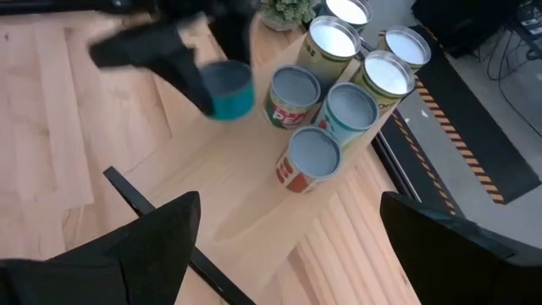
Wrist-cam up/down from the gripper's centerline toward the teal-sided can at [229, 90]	up
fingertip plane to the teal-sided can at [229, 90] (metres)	0.18
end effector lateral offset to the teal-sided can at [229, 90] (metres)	0.05 left
